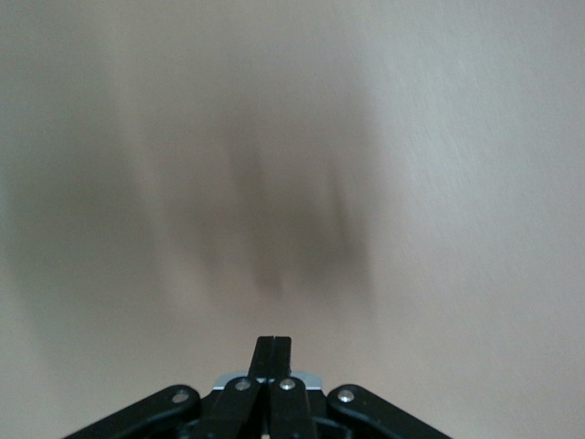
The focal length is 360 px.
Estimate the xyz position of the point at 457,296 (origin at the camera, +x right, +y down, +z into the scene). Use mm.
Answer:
(81, 37, 177)

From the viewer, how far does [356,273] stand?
7.17 inches

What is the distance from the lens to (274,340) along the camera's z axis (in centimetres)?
15.9

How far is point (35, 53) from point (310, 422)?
21.6cm

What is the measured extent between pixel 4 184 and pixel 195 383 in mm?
162

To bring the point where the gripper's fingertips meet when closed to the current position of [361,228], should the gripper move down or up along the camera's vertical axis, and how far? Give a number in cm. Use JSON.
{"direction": "up", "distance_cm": 6.0}

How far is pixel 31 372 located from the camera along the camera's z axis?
23.5 centimetres

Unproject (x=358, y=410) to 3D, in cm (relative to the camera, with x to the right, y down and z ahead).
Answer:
(1.8, 5.4, 10.2)

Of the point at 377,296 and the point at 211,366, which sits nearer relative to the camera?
the point at 377,296

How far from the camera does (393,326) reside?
0.186 m

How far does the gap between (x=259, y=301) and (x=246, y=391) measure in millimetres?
82

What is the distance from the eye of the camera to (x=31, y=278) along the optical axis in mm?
217

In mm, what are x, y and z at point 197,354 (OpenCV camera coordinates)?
(-58, 78, 210)

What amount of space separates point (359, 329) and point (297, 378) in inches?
2.88

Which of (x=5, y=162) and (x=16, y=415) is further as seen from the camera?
(x=16, y=415)

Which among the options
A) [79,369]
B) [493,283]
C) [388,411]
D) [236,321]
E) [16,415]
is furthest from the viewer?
[16,415]

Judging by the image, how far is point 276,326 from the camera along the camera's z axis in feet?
0.643

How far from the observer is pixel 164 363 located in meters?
0.216

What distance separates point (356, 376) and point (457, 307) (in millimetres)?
67

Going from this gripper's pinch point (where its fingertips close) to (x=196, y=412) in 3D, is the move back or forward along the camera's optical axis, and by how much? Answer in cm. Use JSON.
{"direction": "back", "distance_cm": 5.7}

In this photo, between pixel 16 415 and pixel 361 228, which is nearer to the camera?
pixel 361 228

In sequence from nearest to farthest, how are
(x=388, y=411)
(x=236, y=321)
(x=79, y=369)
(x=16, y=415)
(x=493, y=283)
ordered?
(x=388, y=411), (x=493, y=283), (x=236, y=321), (x=79, y=369), (x=16, y=415)

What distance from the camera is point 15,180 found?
20.2cm

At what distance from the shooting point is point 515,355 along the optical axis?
17.9 cm

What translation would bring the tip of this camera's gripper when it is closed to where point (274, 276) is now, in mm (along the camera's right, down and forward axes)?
(-1, -34, 25)

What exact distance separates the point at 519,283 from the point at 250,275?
0.134 meters

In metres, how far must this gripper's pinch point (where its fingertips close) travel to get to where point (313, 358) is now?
0.042
